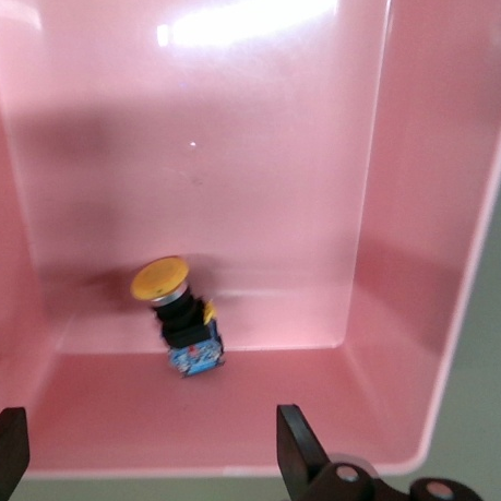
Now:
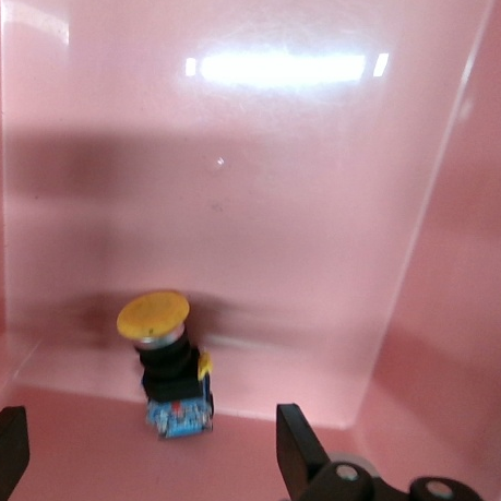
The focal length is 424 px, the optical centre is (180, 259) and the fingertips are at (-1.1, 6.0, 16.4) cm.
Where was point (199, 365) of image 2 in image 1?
[204, 313]
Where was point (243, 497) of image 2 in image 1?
[255, 408]
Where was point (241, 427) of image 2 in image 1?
[249, 358]
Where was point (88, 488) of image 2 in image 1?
[132, 420]
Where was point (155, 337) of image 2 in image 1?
[164, 296]
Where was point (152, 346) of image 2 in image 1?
[162, 303]
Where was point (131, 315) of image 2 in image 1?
[142, 282]
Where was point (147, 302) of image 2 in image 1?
[154, 269]
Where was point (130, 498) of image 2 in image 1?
[166, 422]
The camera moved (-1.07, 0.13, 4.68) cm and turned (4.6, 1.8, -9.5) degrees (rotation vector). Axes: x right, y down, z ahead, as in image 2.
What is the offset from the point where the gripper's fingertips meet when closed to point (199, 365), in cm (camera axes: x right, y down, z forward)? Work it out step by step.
In image 1: (204, 313)
Lens distortion: small
Without the rotation = (204, 313) rotated by (-4.6, -1.8, 9.5) degrees = (179, 350)
Parallax in x = 179 - 199 = -20 px
Pixels from centre = 179 - 180 = -1 px
Depth = (focal length · move right - pixels from centre · move ahead) / parallax = (424 · (-1.07) - (-1) · 4.68) / (-20) = (-453.68 - (-4.68)) / (-20) = -449 / (-20) = 22.4 cm
Right of the camera = (x - centre x) · depth / focal length = (199 - 180) · 22.4 / 424 = 1.0 cm
Down from the camera = (y - centre y) · depth / focal length = (365 - 259) · 22.4 / 424 = 5.6 cm
Offset = (right, down, depth) - fingertips = (1.0, 5.6, 22.4) - (-1.1, 6.0, 16.4) = (2.1, -0.4, 6.0) cm
If I closed now, would that point be between the fingertips? no
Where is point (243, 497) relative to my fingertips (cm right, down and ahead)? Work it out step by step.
In image 1: (255, 408)
Lens distortion: small
Without the rotation = (255, 408) rotated by (-4.6, -1.8, 9.5) degrees = (214, 456)
Parallax in y = 456 - 497 = -41 px
Pixels from centre = 456 - 259 = 197 px
Depth = (focal length · move down - pixels from centre · move ahead) / parallax = (424 · 0.13 - 197 · 4.68) / (-41) = (55.12 - 921.96) / (-41) = -866.84 / (-41) = 21.1 cm
Right of the camera ≈ 3.2 cm
Down from the camera ≈ 12.0 cm
Offset = (right, down, depth) - fingertips = (3.2, 12.0, 21.1) - (-1.1, 6.0, 16.4) = (4.3, 6.0, 4.7) cm
If I closed now, would that point be between the fingertips? no
